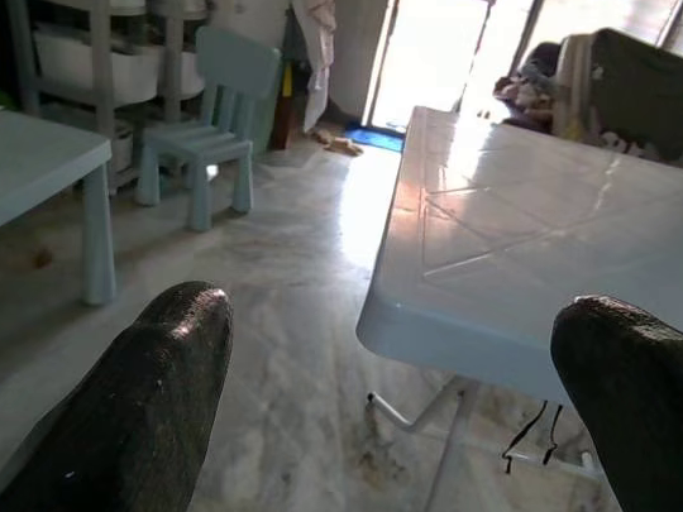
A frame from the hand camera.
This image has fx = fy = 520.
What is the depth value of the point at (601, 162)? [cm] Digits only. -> 82
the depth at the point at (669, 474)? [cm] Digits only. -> 7
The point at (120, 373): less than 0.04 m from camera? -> nope
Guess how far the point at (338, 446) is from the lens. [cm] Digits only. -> 111
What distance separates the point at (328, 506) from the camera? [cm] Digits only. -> 98
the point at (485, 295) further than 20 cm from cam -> yep
